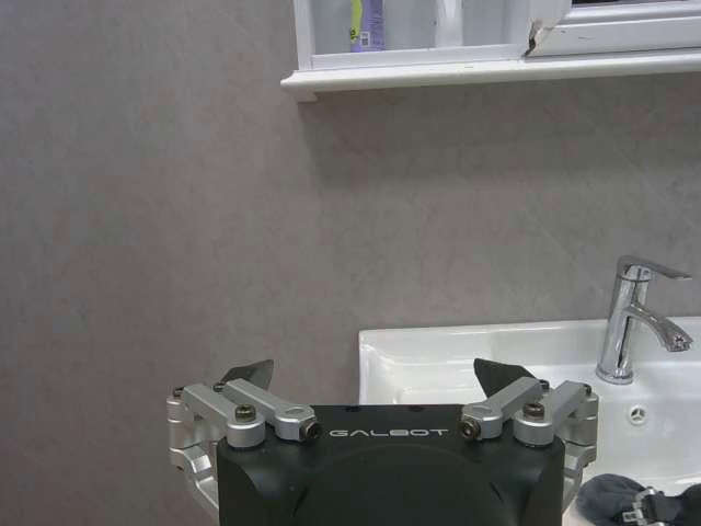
How far off is the point at (583, 45) from the point at (90, 470), in inches? Answer in a sentence.
Answer:
The distance is about 41.7 in.
How far off is the point at (33, 472) from the point at (39, 162), in inches? Answer in a sentence.
Answer:
The distance is about 23.4 in.
How far off is the point at (556, 329) from the point at (375, 259), in inches? Answer in a sentence.
Answer:
The distance is about 12.5 in.
Okay, the point at (39, 162) versus the point at (33, 472): which one's closer to the camera? Tell me briefly.
Answer:
Should be the point at (39, 162).
The point at (583, 45) and the point at (90, 470): which one is nearer to the camera? Answer in a sentence.
Answer:
The point at (583, 45) sits closer.
Depth reading at the point at (556, 329), in inches? Tell me briefly.
Answer:
Somewhere near 27.5 in.
What's the camera depth reading for the point at (375, 259), in inches? Tell me briefly.
Answer:
About 27.4 in.
depth of the point at (43, 232)
Measure in inches. Tell me briefly.
Answer:
Close to 27.5 in.
